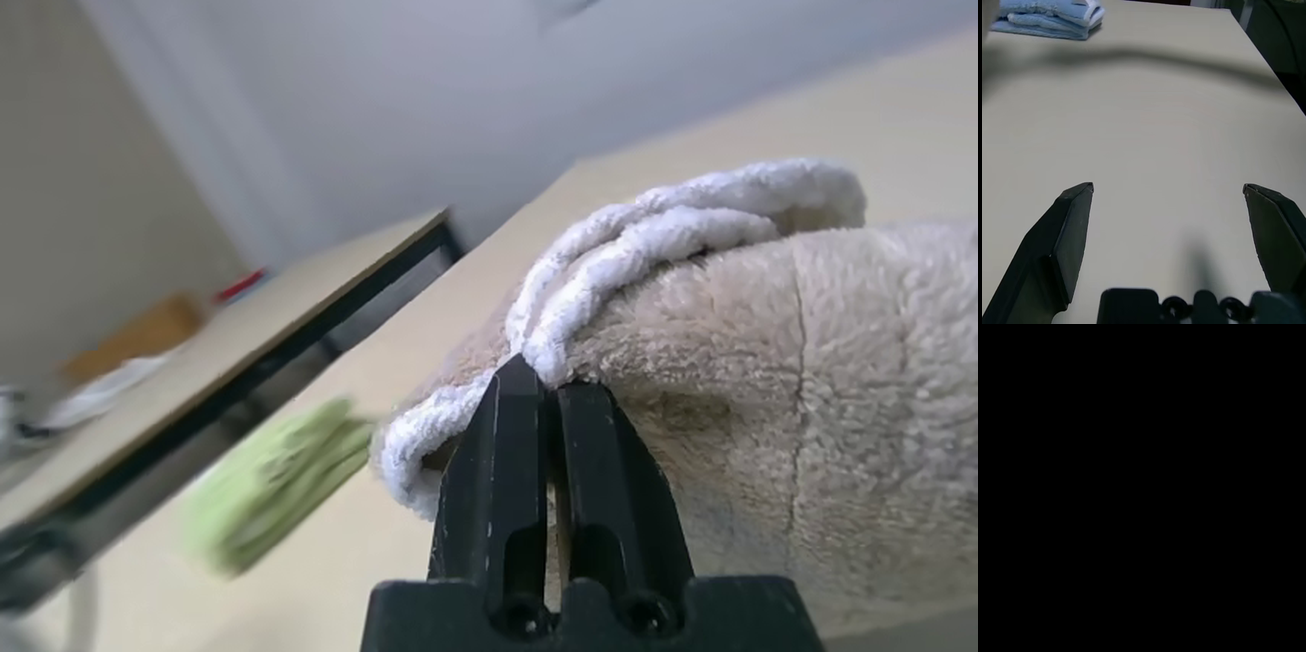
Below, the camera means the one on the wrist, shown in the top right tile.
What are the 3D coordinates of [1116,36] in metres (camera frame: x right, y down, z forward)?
(-0.047, -0.210, 0.444)

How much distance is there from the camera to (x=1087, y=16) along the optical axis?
1.313 feet

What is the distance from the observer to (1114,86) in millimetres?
310

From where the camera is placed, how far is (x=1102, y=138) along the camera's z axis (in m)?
0.231

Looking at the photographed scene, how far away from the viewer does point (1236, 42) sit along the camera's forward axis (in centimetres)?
46.5

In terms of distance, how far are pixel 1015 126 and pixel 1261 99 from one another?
267 millimetres

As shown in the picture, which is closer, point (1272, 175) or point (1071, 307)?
point (1071, 307)

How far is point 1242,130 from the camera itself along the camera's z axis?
259 millimetres

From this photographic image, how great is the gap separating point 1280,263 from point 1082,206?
0.246 ft

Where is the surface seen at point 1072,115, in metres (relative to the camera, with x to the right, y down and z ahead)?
(-0.070, -0.044, 0.257)

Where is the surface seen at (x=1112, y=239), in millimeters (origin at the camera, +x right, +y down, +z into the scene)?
(-19, 47, 158)

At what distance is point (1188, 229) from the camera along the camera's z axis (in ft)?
0.559

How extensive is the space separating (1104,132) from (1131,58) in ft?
0.609

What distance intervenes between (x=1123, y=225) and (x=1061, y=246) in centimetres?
9.0

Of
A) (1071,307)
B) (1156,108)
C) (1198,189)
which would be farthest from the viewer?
(1156,108)

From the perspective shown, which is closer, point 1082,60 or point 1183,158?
point 1183,158

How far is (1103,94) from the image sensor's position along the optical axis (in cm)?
29.3

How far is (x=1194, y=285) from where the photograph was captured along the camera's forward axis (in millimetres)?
144

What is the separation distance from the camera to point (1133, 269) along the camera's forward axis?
0.148 metres

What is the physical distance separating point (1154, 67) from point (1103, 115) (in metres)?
0.141

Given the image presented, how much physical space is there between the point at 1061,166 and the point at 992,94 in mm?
148

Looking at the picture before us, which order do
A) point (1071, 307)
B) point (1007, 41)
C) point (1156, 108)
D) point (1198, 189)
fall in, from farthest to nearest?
point (1007, 41)
point (1156, 108)
point (1198, 189)
point (1071, 307)

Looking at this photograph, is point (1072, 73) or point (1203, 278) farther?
point (1072, 73)
